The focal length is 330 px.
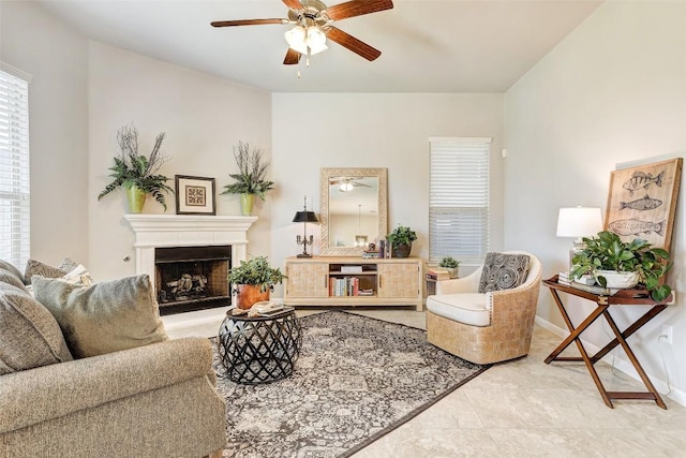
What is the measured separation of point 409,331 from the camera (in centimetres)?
340

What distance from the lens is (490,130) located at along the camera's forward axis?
14.9ft

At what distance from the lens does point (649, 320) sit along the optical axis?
2105mm

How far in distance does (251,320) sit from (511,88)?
429 centimetres

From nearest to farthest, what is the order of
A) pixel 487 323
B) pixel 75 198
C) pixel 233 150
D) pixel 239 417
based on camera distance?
1. pixel 239 417
2. pixel 487 323
3. pixel 75 198
4. pixel 233 150

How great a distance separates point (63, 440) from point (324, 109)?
13.9ft

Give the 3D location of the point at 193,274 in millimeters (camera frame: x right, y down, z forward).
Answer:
(-1843, 555, 4055)

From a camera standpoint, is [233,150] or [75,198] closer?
[75,198]

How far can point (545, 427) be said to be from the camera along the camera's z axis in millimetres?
1807

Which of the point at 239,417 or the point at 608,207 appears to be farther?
the point at 608,207

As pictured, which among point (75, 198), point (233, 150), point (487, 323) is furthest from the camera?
point (233, 150)

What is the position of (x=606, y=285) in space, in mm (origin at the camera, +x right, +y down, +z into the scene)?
(1663, 359, 2080)

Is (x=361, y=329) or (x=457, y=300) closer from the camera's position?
(x=457, y=300)

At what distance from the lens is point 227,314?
7.69ft

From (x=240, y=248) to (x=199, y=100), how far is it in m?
1.88

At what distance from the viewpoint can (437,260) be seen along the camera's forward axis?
4582 mm

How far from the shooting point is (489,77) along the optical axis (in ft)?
13.2

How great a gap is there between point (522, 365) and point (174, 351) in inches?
99.9

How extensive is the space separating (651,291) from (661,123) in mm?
1141

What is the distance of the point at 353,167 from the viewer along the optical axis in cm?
457

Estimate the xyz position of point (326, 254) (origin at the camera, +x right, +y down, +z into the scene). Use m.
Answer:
(-0.23, 0.35, 4.50)

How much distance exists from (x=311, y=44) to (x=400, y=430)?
2512 mm

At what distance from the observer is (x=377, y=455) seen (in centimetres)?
159
